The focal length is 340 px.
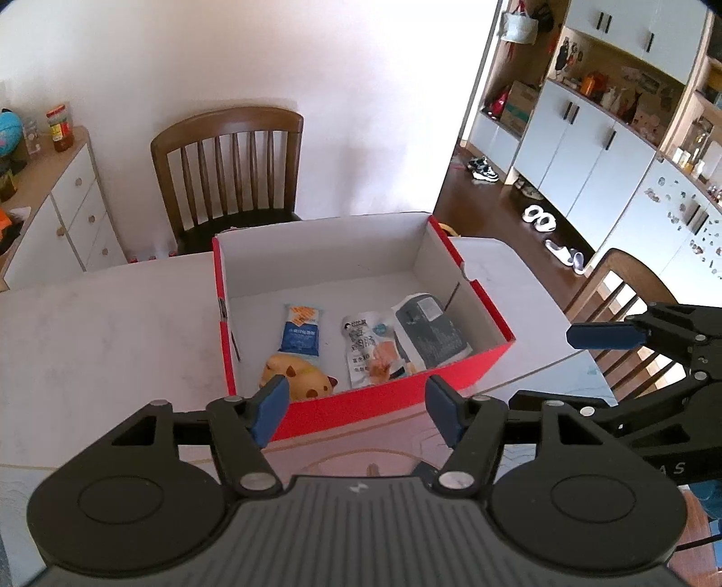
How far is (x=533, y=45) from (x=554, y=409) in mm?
2880

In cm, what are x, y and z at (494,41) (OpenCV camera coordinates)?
(104.9, -197.1, 189.2)

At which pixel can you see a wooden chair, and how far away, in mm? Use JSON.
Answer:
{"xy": [230, 167], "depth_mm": 929}

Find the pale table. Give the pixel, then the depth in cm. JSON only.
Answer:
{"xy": [90, 339], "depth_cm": 34.3}

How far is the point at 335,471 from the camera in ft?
1.021

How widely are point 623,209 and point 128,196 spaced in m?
2.400

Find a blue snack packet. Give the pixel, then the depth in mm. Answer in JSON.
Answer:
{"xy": [301, 334], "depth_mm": 388}

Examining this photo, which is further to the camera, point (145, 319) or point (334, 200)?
point (334, 200)

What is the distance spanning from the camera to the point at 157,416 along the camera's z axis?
79 millimetres

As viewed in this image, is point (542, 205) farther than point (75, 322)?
Yes

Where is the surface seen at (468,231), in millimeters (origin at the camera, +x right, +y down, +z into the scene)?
(638, -371, 1876)

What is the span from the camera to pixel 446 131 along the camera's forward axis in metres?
1.093

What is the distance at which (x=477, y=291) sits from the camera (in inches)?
14.37

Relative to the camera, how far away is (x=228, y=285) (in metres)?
0.406

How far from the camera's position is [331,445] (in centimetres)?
33.0

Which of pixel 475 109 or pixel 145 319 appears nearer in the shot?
pixel 145 319

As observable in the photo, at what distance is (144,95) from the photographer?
68.4 cm

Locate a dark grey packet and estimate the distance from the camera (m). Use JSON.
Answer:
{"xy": [429, 334], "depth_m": 0.381}

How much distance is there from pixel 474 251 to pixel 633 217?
1628 millimetres

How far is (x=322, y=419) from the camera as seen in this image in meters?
0.304

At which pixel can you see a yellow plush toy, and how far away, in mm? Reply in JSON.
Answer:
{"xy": [300, 377], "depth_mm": 326}

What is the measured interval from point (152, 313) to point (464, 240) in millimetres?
531

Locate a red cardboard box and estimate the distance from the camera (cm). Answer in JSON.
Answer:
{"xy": [384, 400], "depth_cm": 31.0}
